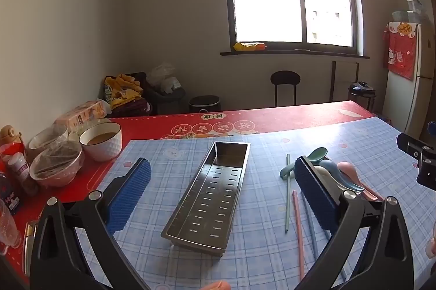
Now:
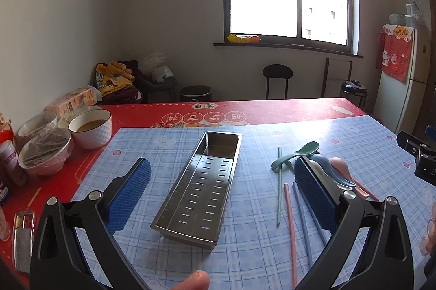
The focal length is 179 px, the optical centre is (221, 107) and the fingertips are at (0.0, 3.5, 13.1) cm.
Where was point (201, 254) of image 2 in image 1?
[210, 261]
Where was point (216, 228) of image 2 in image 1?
[225, 236]
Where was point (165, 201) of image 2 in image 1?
[175, 210]
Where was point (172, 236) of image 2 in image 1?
[182, 244]
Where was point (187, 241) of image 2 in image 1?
[197, 248]
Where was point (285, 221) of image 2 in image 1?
[294, 227]
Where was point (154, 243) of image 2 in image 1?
[164, 251]
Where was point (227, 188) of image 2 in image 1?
[236, 197]
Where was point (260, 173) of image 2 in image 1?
[268, 181]
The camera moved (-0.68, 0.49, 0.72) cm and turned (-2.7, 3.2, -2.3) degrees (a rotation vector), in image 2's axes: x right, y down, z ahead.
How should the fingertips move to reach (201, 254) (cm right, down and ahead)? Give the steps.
Match in image 1: (210, 261)
Lens distortion: too large to triangulate
Depth by eye ≈ 19.0 cm
Right of the camera ≈ -2.9 cm
Down from the camera ≈ 21.3 cm
From the fingertips = (right, down, depth) − fingertips = (-2.9, 21.3, 19.0) − (0.0, 3.5, 13.1) = (-2.9, 17.8, 5.9) cm
Between the fingers? no
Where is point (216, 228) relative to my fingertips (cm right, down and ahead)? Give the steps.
Match in image 1: (225, 236)
Lens distortion: too large to triangulate
Depth by eye ≈ 20.2 cm
Right of the camera ≈ -0.6 cm
Down from the camera ≈ 16.6 cm
From the fingertips = (right, down, depth) − fingertips = (-0.6, 16.6, 20.2) − (0.0, 3.5, 13.1) = (-0.6, 13.1, 7.1) cm
Between the fingers? no
